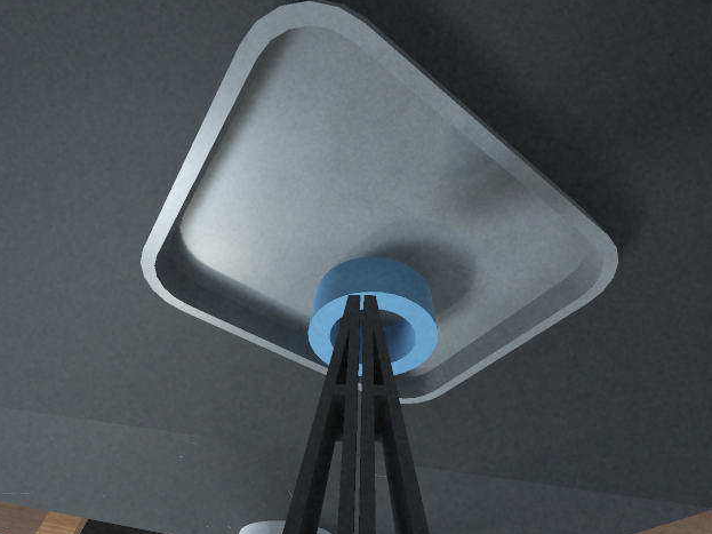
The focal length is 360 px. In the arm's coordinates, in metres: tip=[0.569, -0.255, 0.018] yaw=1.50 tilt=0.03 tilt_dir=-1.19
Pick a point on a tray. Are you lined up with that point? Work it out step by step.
Tray: pixel (365, 191)
Spot straight below the gripper: (365, 240)
Gap right in the picture ~ 0.000 m
Gap up in the picture ~ 0.020 m
Picture right, in the arm's axes = (cos(yaw), sin(yaw)) = (cos(1.50), sin(1.50)) = (0.071, 0.997)
Picture up, in the arm's axes = (-sin(yaw), cos(yaw)) = (-0.997, 0.071)
Move = gap right * picture right + gap up * picture up = 0.000 * (0.071, 0.997) + 0.020 * (-0.997, 0.071) = (-0.020, 0.001) m
Target = tip + move = (0.569, -0.255) + (-0.020, 0.001) = (0.549, -0.254) m
Length of the move = sqrt((-0.020)**2 + 0.001**2) = 0.02002 m
Lined up (within 0.02 m)? 0.02002 >= 0.02, so no
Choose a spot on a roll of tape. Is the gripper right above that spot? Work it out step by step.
Roll of tape: pixel (392, 295)
Spot straight below the gripper: (365, 240)
Gap right in the picture ~ 0.010 m
Gap up in the picture ~ -0.009 m
Picture right, in the arm's axes = (cos(yaw), sin(yaw)) = (cos(1.50), sin(1.50)) = (0.071, 0.997)
Picture up, in the arm's axes = (-sin(yaw), cos(yaw)) = (-0.997, 0.071)
Move = gap right * picture right + gap up * picture up = 0.010 * (0.071, 0.997) + (-0.009) * (-0.997, 0.071) = (0.010, 0.009) m
Target = tip + move = (0.569, -0.255) + (0.010, 0.009) = (0.579, -0.246) m
Length of the move = sqrt(0.010**2 + 0.009**2) = 0.013 m
Lined up (within 0.02 m)? 0.013 < 0.02, so yes
